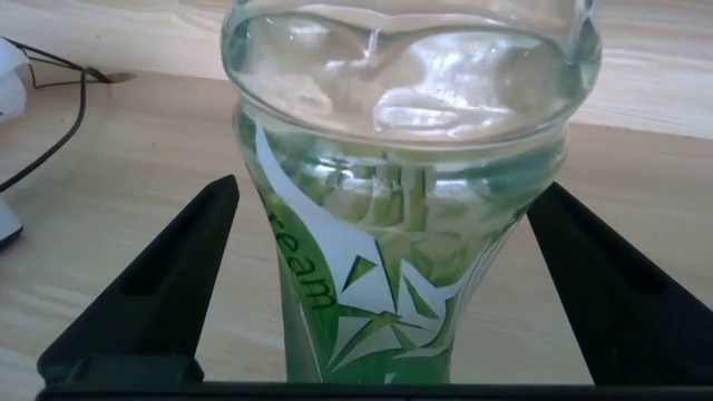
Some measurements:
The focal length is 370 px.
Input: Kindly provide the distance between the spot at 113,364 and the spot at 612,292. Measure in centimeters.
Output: about 9.9 cm
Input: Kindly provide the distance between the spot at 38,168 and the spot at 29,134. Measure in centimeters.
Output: about 8.2 cm
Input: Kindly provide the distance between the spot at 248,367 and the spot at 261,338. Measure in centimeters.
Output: about 1.7 cm
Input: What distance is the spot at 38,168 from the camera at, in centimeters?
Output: about 33.8 cm
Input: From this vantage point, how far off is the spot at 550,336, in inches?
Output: about 8.3 in
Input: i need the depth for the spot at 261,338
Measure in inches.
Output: about 8.2 in
